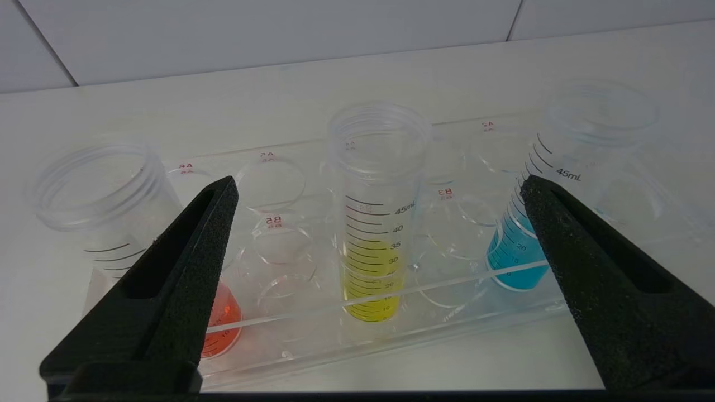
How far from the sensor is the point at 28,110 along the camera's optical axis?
11.27 inches

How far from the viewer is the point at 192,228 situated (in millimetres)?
93

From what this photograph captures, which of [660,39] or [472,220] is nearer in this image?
[472,220]

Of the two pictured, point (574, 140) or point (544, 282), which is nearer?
point (574, 140)

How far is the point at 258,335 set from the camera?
7.30 inches

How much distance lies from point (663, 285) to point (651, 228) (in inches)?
8.20

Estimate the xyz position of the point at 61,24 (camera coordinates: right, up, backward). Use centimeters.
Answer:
(-21.7, 12.9, -26.5)

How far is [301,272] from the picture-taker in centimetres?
20.8

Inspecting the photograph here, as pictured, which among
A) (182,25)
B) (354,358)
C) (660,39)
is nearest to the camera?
(354,358)

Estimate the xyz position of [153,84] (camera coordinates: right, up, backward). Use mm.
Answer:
(-173, 99, -309)

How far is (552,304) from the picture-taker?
0.668 feet

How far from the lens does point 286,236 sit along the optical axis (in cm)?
22.2

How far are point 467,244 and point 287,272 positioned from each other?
11.0 cm

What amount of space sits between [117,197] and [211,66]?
264 mm

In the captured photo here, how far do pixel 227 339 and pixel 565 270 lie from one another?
0.462ft

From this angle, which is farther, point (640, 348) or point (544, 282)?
point (544, 282)

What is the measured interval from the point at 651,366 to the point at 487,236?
164 millimetres

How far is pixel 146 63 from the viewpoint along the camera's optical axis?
11.93 inches

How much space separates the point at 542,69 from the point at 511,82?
4.0 centimetres

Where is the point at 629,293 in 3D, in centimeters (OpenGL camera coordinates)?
(5.5, -1.9, -7.2)

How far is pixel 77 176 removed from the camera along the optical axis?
0.096 metres

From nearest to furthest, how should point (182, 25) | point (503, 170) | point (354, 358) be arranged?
1. point (354, 358)
2. point (503, 170)
3. point (182, 25)

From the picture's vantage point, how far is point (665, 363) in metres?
0.063
